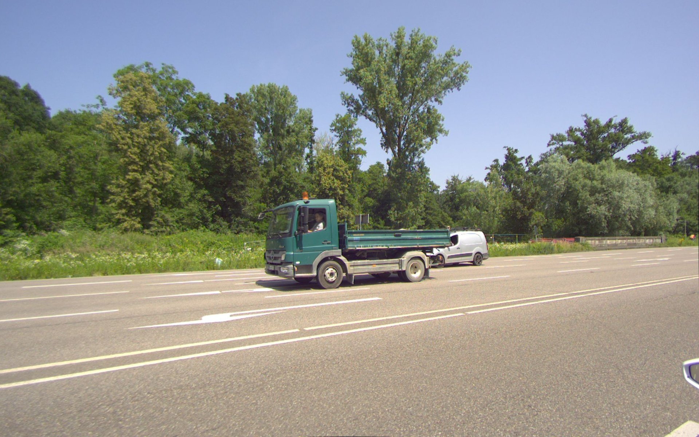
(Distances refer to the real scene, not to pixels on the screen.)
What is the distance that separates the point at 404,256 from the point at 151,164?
25444 mm

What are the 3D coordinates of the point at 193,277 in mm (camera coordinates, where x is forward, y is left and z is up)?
(13770, 6114, -2071)

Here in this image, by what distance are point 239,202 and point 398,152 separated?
34.5 metres

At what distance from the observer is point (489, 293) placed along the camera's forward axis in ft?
27.0

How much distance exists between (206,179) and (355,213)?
27.3 metres

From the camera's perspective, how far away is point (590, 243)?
3805 centimetres

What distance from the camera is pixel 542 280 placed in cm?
1039

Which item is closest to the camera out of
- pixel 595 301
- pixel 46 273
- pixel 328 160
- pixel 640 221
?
pixel 595 301

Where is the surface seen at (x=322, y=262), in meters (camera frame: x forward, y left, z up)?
(10.08, 0.82, -1.11)

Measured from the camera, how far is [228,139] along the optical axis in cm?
3335

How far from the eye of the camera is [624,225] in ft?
193

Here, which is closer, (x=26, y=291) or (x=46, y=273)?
(x=26, y=291)

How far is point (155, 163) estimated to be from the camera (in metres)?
29.8

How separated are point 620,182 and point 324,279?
55.8 meters

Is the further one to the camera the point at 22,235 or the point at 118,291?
the point at 22,235

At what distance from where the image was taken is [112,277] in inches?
544

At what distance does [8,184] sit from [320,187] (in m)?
29.9

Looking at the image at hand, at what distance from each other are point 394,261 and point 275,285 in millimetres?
3683

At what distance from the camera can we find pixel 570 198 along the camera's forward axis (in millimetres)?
55241

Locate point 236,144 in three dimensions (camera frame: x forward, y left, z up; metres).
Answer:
(34.25, 11.09, 7.08)

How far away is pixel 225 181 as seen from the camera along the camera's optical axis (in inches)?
1463

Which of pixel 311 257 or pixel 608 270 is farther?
pixel 608 270

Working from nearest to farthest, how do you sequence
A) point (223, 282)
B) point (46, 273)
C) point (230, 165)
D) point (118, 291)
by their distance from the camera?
1. point (118, 291)
2. point (223, 282)
3. point (46, 273)
4. point (230, 165)
